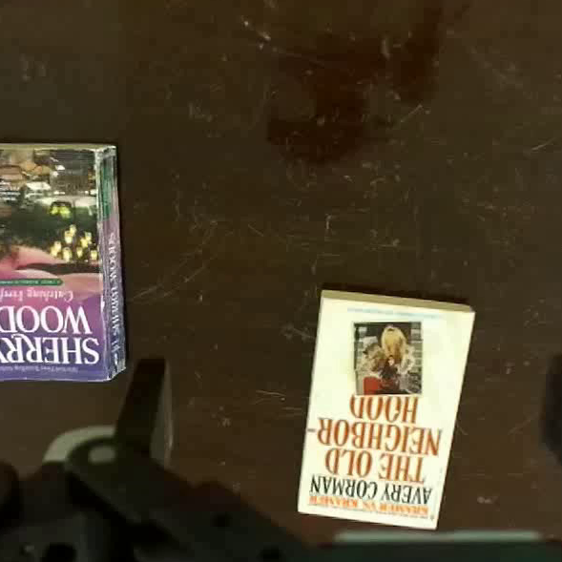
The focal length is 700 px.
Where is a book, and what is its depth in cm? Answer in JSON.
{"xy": [31, 197], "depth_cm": 47.8}
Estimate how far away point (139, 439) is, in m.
0.124
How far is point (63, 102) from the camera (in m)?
0.489
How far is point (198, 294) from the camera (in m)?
0.523
